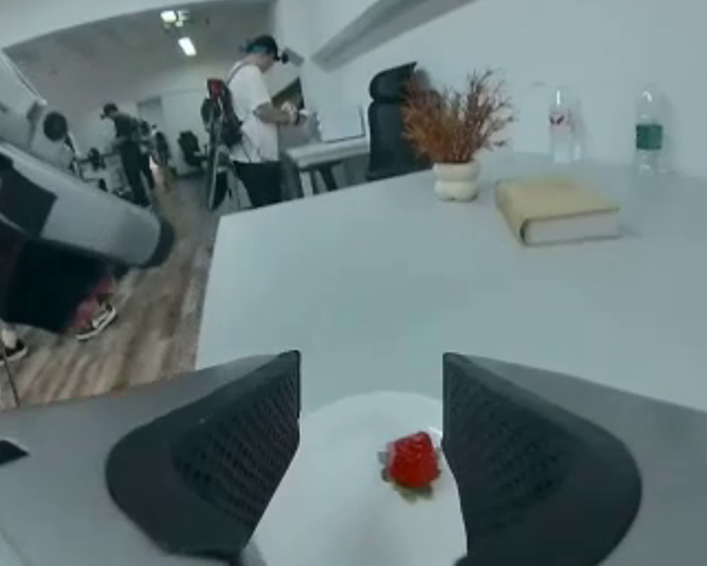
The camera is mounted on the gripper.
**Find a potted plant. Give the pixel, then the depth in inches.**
(x=454, y=128), 23 inches

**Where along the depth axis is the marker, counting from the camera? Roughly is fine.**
There isn't a marker in this view.

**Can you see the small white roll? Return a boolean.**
False

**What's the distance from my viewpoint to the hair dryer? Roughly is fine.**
This photo doesn't show any hair dryer.

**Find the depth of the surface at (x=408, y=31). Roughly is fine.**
Approx. 52 inches

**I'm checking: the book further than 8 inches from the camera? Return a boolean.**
True

